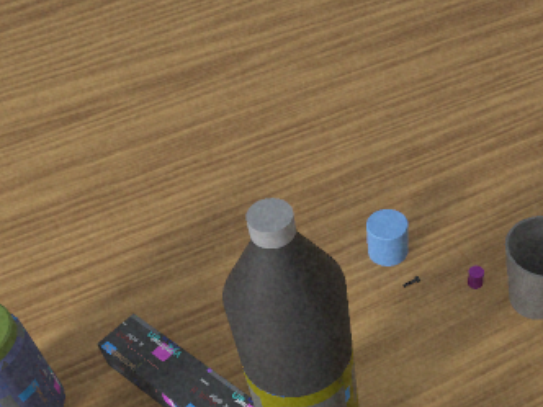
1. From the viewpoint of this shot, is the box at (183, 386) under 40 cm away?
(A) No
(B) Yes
A
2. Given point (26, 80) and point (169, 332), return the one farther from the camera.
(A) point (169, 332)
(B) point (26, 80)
B
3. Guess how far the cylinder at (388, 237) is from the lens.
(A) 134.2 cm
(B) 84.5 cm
B
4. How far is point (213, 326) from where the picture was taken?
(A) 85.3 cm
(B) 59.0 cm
A
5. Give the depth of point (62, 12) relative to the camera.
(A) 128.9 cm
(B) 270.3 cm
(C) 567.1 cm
A
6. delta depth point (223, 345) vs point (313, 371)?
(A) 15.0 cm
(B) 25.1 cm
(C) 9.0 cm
B
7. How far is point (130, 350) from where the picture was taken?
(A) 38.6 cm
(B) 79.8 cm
B
